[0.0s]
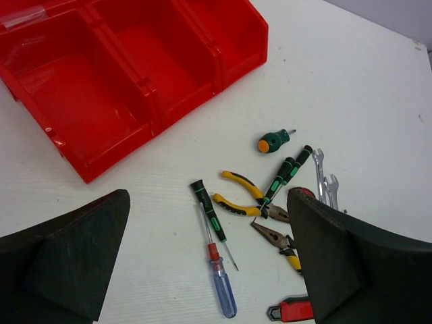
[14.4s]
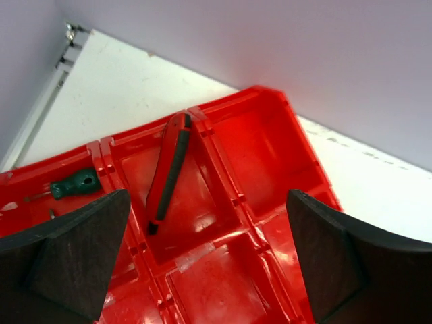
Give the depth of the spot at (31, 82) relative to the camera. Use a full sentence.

In this image, the depth of the spot at (31, 82) is roughly 13.9 inches.

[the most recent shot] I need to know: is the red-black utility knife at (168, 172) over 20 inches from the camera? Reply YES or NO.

NO

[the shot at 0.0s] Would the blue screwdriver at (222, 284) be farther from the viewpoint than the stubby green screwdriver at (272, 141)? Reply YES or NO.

NO

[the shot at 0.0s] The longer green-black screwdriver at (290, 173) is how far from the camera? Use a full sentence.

The depth of the longer green-black screwdriver at (290, 173) is 17.7 inches.

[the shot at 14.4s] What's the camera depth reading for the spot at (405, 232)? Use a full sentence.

The estimated depth of the spot at (405, 232) from the camera is 16.8 inches.

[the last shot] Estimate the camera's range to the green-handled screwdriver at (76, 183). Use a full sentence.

The z-distance from the camera to the green-handled screwdriver at (76, 183) is 12.2 inches.

